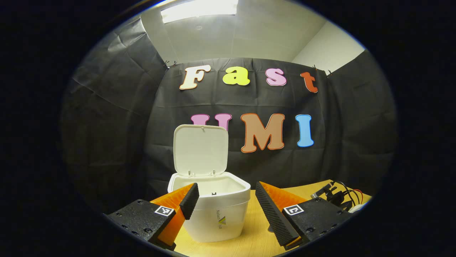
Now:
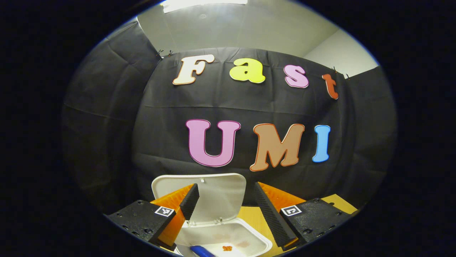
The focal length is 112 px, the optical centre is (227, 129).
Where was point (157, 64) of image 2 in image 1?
[165, 73]
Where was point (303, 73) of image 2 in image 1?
[282, 74]
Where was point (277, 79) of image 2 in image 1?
[260, 80]
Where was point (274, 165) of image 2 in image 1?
[262, 147]
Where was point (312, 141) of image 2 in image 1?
[295, 128]
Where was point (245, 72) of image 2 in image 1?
[235, 77]
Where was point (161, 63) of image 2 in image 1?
[168, 72]
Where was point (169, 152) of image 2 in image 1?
hidden
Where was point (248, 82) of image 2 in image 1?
[236, 85]
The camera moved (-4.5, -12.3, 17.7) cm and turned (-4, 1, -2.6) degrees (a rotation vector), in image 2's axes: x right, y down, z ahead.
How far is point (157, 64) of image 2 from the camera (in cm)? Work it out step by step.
In image 1: (165, 73)
Lens distortion: too large to triangulate
Estimated depth ≈ 64.2 cm
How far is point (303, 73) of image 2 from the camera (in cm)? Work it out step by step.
In image 1: (282, 74)
Lens distortion: too large to triangulate
Estimated depth ≈ 56.9 cm
